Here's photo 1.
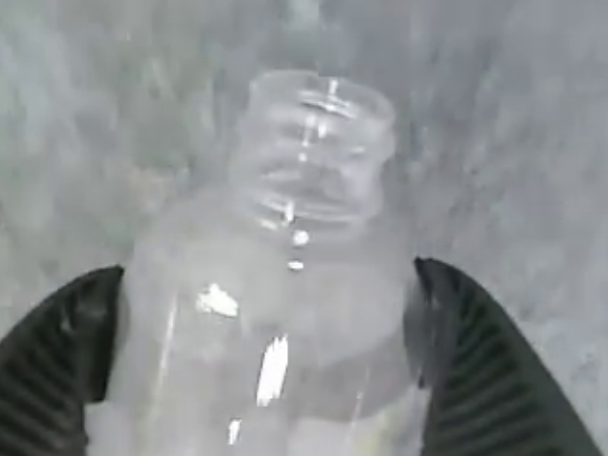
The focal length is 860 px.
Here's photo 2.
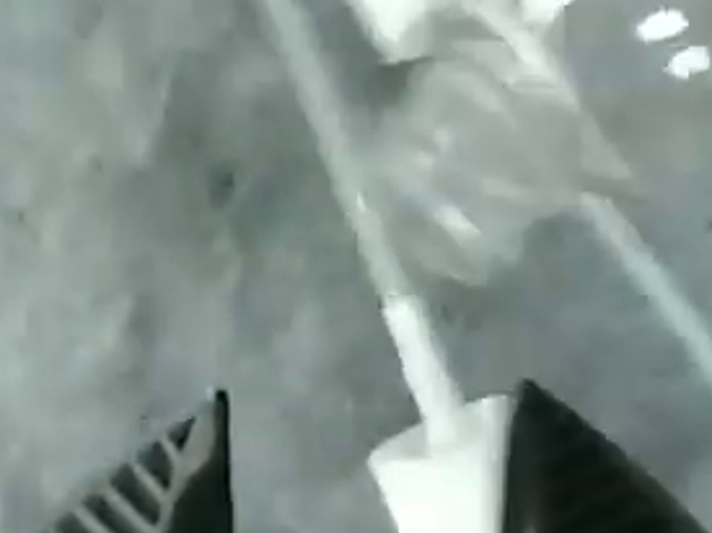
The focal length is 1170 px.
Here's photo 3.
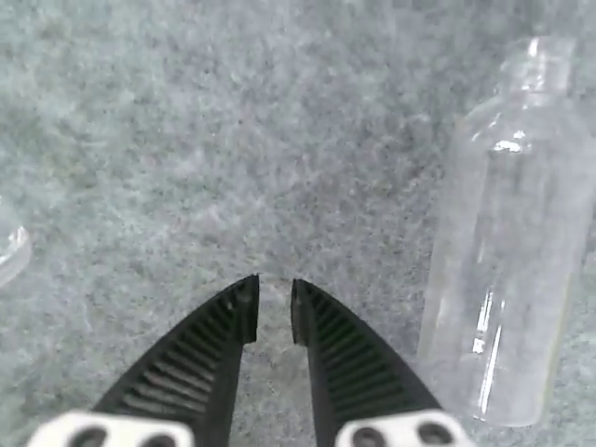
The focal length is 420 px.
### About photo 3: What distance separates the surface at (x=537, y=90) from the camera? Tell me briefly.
Maybe 14.4 cm.

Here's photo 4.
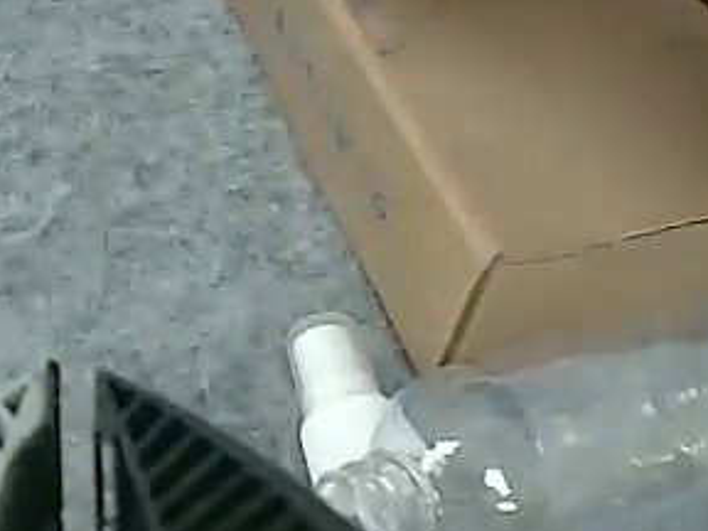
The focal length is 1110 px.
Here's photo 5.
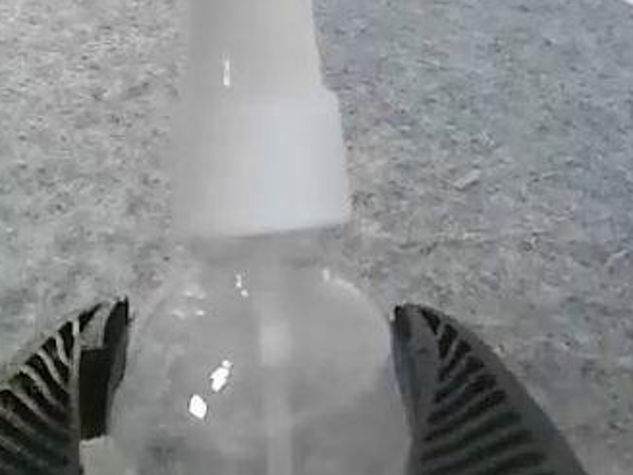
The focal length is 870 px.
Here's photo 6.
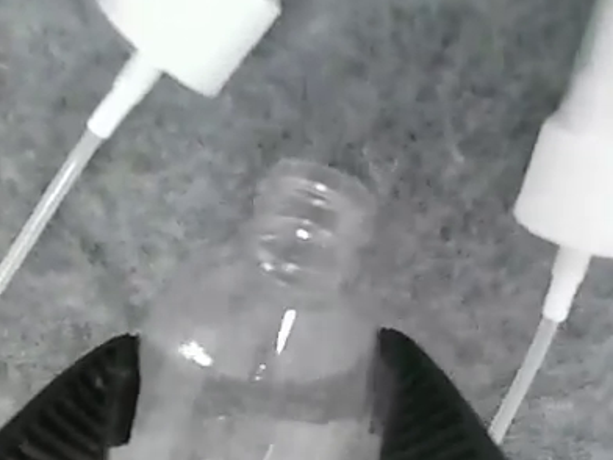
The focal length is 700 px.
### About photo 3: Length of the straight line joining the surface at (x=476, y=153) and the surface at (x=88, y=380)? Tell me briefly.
Roughly 15.5 cm.

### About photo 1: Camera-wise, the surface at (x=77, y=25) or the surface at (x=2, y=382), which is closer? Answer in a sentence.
The surface at (x=2, y=382) is nearer.

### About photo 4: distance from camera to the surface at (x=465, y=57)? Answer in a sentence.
The depth is 37.5 cm.

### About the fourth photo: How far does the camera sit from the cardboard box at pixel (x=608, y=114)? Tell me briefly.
About 36.7 cm.

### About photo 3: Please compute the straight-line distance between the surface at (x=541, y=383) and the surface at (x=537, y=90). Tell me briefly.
About 11.1 cm apart.

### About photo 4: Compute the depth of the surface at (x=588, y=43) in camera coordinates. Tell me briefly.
38.8 cm from the camera.

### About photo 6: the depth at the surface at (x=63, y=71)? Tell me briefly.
Looks like 12.3 cm.

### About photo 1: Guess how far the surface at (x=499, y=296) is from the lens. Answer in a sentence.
Its depth is about 22.2 cm.

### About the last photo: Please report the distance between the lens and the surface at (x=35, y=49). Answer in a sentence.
I'd estimate 12.1 cm.

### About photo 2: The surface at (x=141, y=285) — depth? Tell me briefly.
About 15.7 cm.

